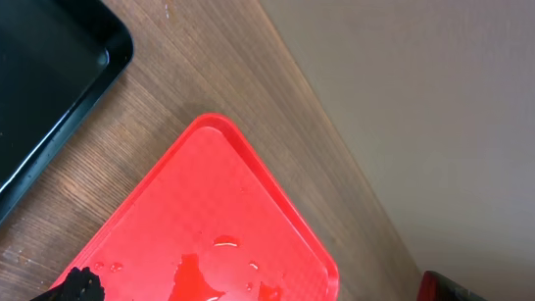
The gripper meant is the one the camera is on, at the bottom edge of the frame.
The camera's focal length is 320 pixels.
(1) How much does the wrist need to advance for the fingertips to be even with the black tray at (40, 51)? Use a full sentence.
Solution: For the fingertips to be even with the black tray, the arm must advance 21.3 centimeters.
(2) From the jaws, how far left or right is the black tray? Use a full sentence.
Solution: The left/right displacement of the black tray relative to the tool tip is 18.5 centimeters to the left.
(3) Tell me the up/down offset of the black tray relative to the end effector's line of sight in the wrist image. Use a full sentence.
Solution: In the wrist camera image, the vertical offset of the black tray from the gripper's pointing line is 5.0 centimeters up.
